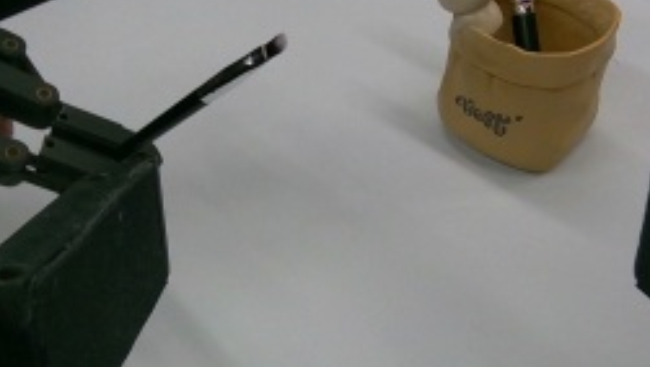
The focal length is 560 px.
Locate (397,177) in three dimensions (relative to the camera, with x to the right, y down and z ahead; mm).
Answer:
(40, -4, 304)

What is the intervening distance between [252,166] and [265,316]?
0.320ft

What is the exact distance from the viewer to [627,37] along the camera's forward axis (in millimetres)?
360

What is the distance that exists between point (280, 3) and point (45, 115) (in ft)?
0.898

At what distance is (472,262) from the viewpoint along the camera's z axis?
26.3cm

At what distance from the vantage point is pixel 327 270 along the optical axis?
0.271m

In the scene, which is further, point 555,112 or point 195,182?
point 195,182

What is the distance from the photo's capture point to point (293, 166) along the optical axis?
32.1cm

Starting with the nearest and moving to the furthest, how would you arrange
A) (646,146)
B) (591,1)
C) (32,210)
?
(591,1) → (646,146) → (32,210)

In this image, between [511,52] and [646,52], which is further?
[646,52]

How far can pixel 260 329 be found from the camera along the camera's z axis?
25.6cm

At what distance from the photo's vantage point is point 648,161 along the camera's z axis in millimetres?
287

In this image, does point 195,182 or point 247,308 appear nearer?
point 247,308

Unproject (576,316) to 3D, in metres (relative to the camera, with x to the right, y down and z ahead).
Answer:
(0.107, 0.056, 0.237)

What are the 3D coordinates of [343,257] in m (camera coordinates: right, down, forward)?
(0.009, 0.035, 0.275)

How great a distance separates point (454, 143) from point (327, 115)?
0.081 meters

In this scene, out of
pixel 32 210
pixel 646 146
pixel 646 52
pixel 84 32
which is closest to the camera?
pixel 646 146

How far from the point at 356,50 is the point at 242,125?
100 millimetres

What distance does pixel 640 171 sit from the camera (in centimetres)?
28.4

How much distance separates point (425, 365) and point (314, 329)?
0.050 metres

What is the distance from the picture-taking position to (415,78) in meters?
0.359

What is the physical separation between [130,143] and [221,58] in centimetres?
21.6

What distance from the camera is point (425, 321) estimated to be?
0.808ft
